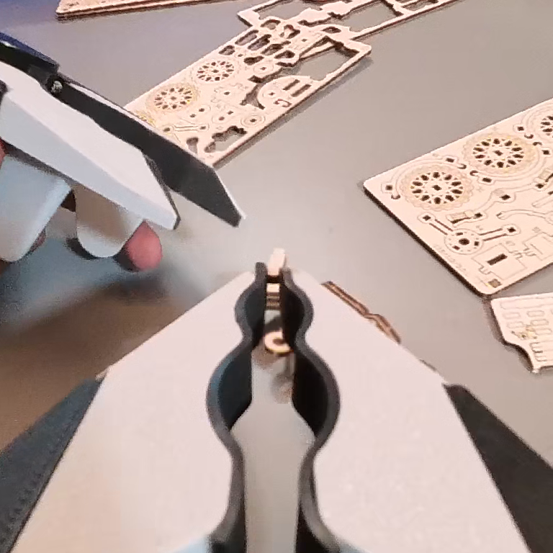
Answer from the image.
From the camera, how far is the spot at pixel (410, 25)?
0.406 m
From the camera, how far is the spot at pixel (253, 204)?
0.294 m
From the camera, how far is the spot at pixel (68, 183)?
0.193 m
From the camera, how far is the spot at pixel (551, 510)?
0.072 m
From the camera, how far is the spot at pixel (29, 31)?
0.469 m
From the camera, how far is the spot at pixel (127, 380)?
0.094 m
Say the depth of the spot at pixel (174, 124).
0.349 m
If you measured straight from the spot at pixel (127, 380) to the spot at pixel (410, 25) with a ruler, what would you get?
0.380 m
